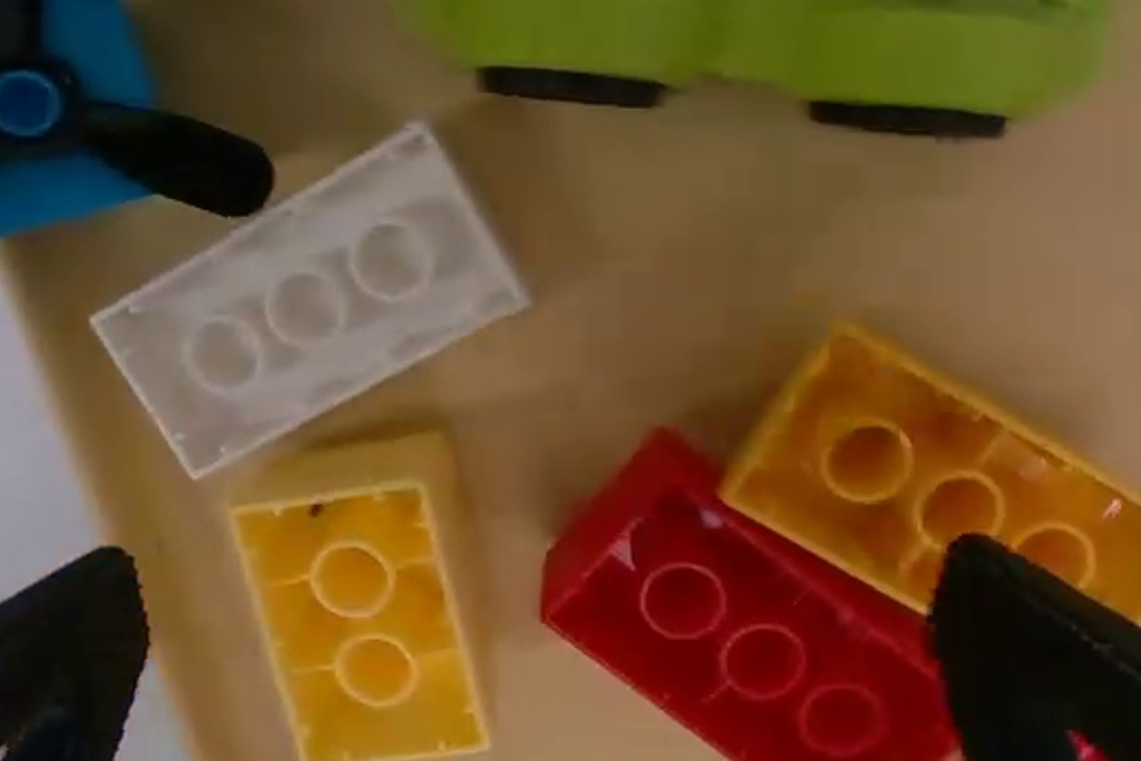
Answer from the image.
Input: If the yellow block at (352, 600) had to be moved to sit on the centre marker, should it go right or left?
Output: right
Input: An arrow in the image starts at the yellow block at (352, 600) and ends at the orange-yellow block at (967, 478). Ignoring vertical movement, which way does it point, left or right?
Output: right
Input: If this shot were displayed unmirrored, unlike a selfie preview, is the white block at (312, 301) on the right or left of the red block at (757, 638)?
Output: left
Input: Claim one: the orange-yellow block at (967, 478) sits left of the white block at (312, 301). Claim two: the orange-yellow block at (967, 478) sits right of the white block at (312, 301). Which claim is false, the second claim or the first claim?
Output: the first claim
Input: Rotate this image 180 degrees: would the red block at (757, 638) then appear higher than the white block at (312, 301)?
Output: yes
